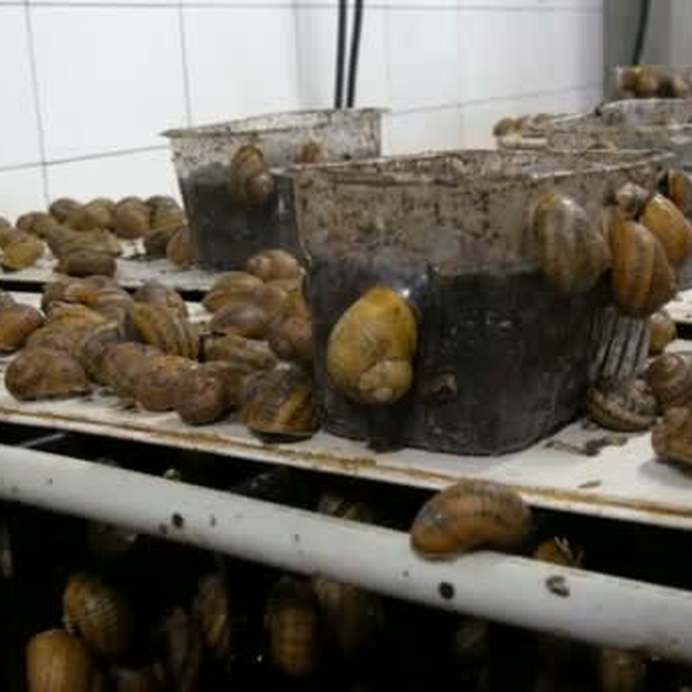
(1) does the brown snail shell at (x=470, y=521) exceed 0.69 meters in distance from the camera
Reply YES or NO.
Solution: NO
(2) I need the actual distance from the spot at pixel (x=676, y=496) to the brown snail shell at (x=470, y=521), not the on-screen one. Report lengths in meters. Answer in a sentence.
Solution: I'd say 0.067 meters.
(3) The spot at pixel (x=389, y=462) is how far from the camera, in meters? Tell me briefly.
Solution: Close to 0.595 meters.
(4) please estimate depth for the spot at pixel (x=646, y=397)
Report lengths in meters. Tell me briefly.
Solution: Close to 0.627 meters.
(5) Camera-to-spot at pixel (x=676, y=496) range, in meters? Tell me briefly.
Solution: Depth: 0.564 meters.
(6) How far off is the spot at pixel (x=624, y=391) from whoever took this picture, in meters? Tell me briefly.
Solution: Depth: 0.625 meters.
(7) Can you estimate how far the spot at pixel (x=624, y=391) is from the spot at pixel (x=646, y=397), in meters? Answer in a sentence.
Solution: The distance is about 0.008 meters.
